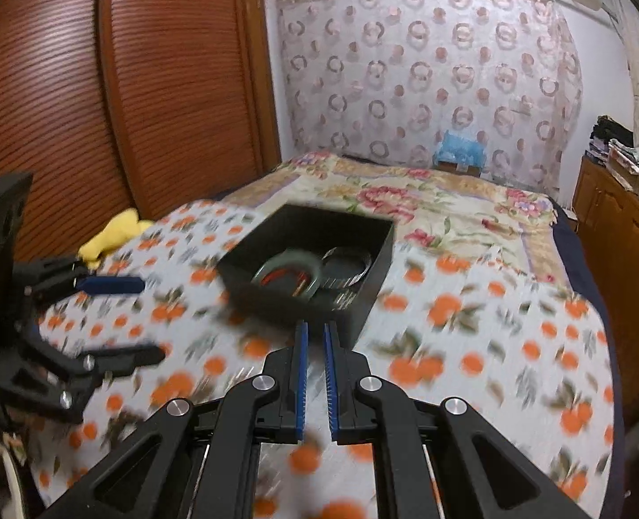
Which is the closer of the two, point x=103, y=308 or point x=242, y=371? Answer in a sentence.
Point x=242, y=371 is closer to the camera.

Give me the depth of point x=147, y=362. Tell me briefly.
5.2 inches, roughly.

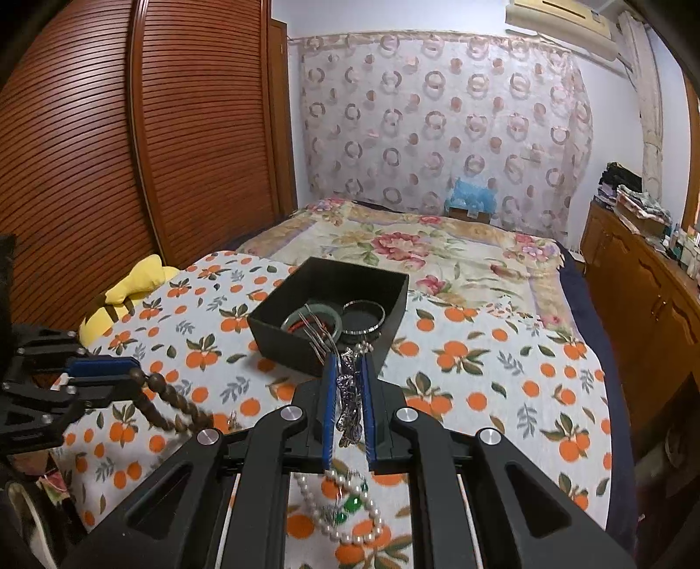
Which is the closer of the two, point x=306, y=222 or point x=449, y=148? Answer in a sentence.
Point x=306, y=222 is closer to the camera.

Give me the depth of point x=416, y=227. Tell me briefly.
50.2 inches, roughly.

